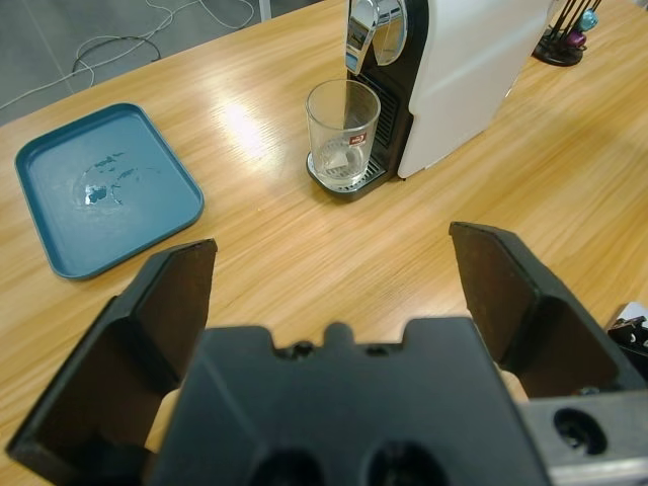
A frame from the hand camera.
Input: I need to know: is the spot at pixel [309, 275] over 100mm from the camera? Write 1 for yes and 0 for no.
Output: 1
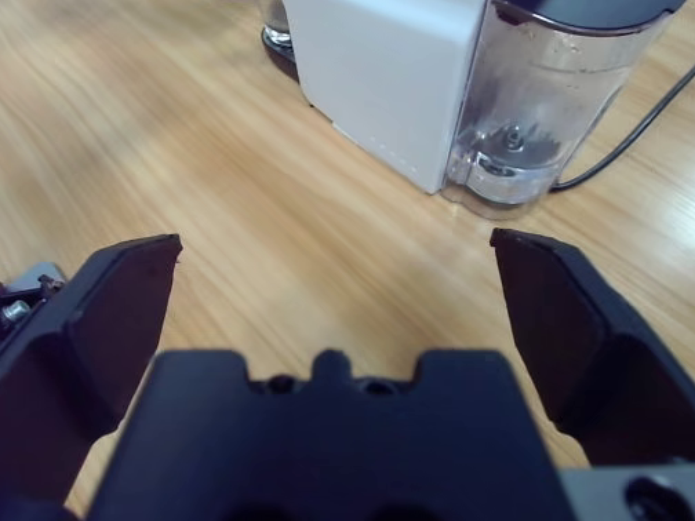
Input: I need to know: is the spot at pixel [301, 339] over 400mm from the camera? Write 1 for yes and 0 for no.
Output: 0
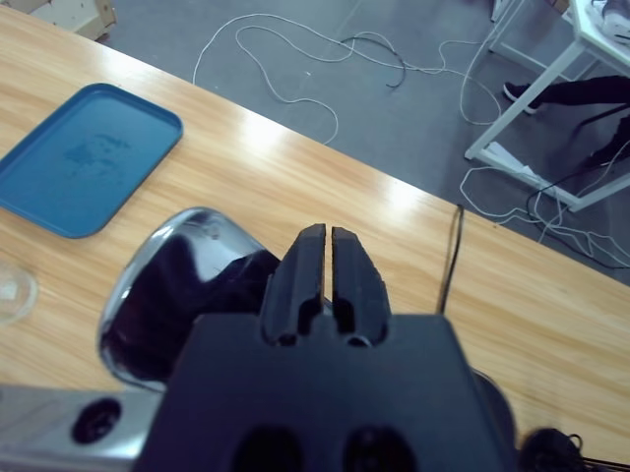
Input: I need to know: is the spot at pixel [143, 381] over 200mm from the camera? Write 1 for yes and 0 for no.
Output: 0
